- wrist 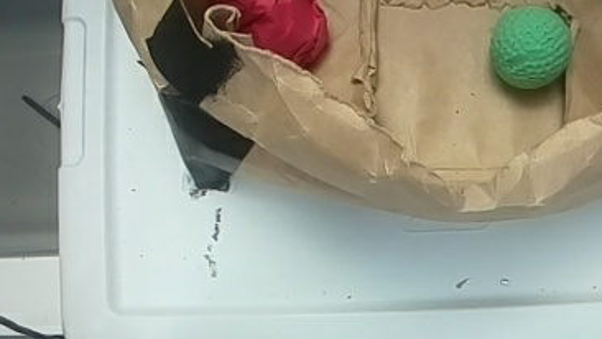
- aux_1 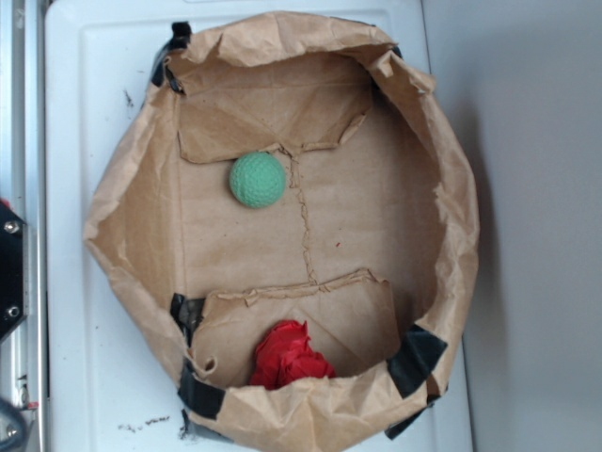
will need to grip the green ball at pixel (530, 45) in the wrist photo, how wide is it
3.8 centimeters
